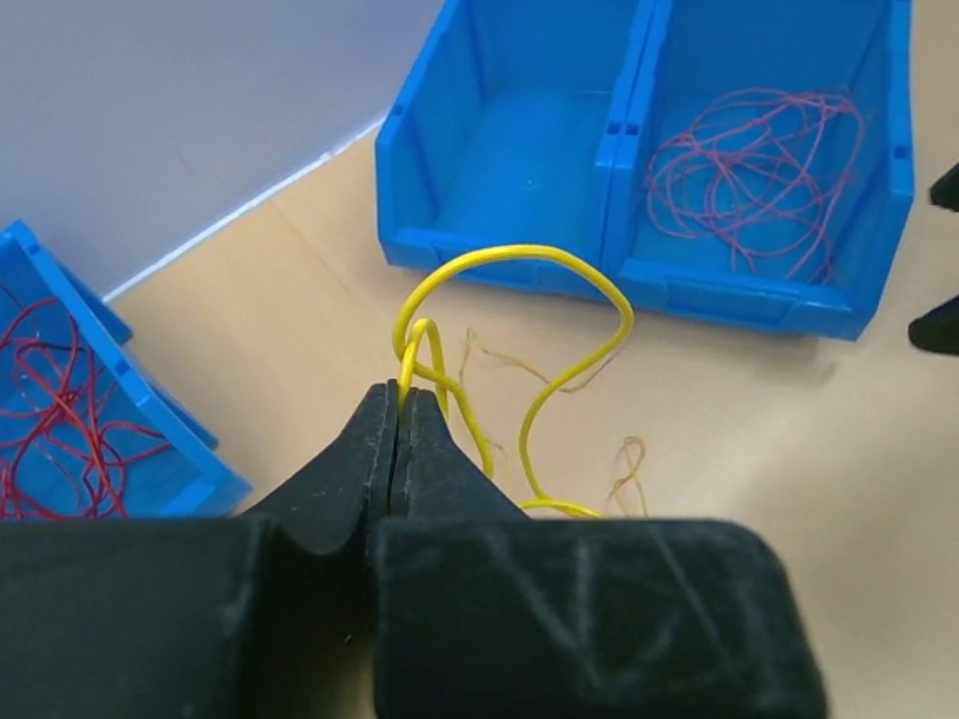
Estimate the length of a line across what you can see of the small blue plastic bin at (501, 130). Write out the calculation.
True size ≈ 14.8 cm
Edge pixels: (402, 88), (617, 133)
Size in pixels = √((617 - 402)² + (133 - 88)²) = 220 px
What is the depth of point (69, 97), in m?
0.437
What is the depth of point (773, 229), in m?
0.455
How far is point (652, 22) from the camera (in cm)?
43.1
